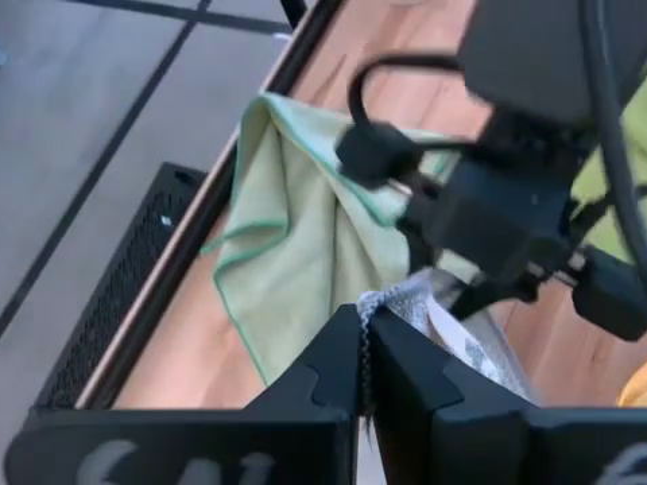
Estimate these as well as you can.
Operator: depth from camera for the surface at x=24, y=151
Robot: 208cm.
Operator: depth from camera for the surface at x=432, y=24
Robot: 51cm.
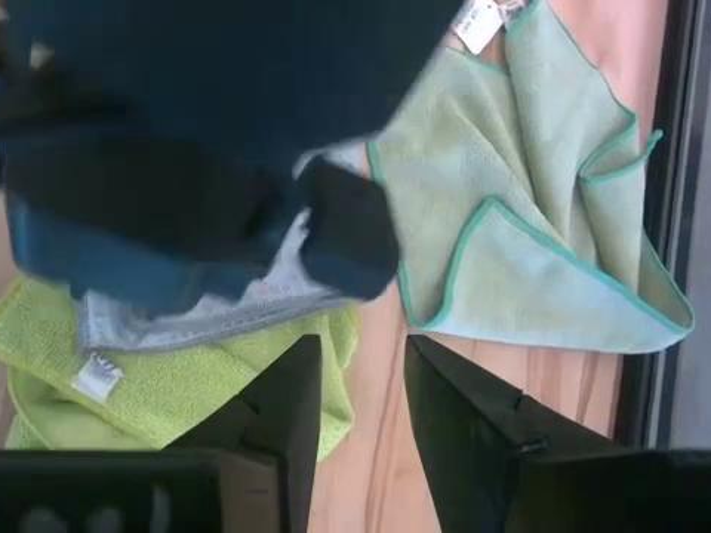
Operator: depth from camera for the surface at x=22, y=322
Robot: 24cm.
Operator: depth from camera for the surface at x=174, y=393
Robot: 27cm.
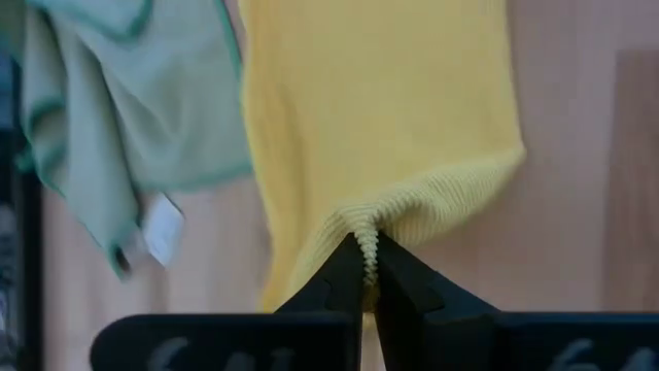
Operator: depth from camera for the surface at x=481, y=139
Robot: 14cm.
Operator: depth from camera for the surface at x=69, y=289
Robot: 34cm.
